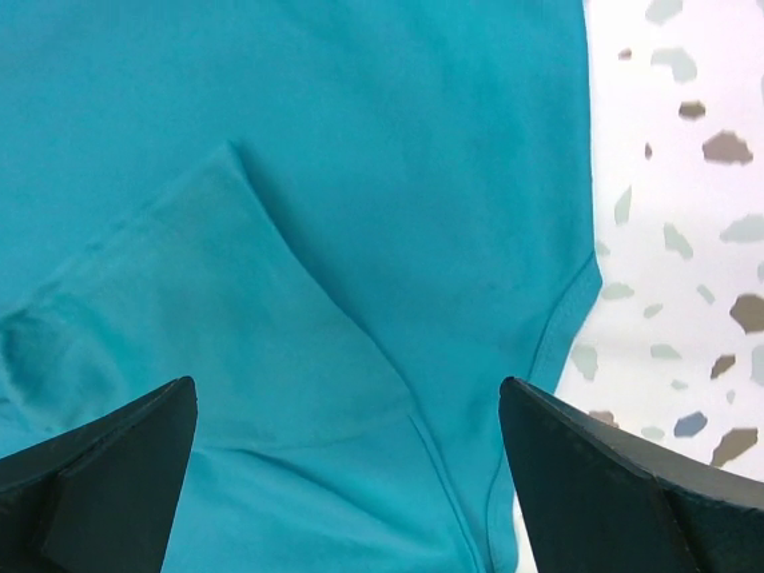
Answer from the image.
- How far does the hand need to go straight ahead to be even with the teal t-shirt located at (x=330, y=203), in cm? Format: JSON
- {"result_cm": 9.6}
